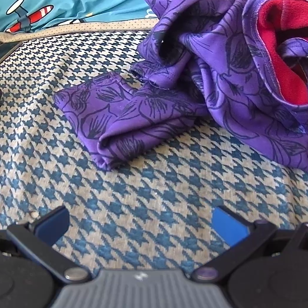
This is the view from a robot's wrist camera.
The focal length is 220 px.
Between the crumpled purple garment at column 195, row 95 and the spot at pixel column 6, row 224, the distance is 11in.
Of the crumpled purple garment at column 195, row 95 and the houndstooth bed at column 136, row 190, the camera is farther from the crumpled purple garment.
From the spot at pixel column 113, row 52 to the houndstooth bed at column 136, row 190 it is 11in.
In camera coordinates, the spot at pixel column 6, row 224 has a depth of 7in.
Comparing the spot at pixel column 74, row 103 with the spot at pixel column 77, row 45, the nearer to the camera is the spot at pixel column 74, row 103.
